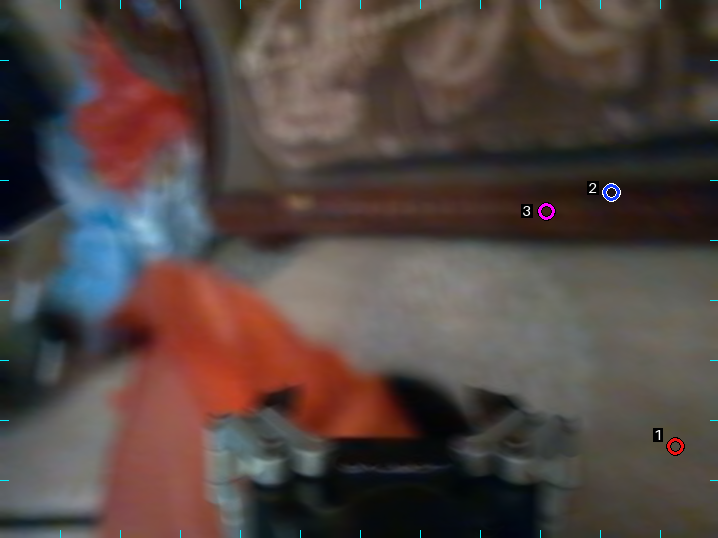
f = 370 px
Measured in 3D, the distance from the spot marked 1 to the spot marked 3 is 324 millimetres.
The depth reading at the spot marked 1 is 516 millimetres.
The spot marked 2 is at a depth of 608 millimetres.
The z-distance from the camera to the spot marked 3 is 658 millimetres.
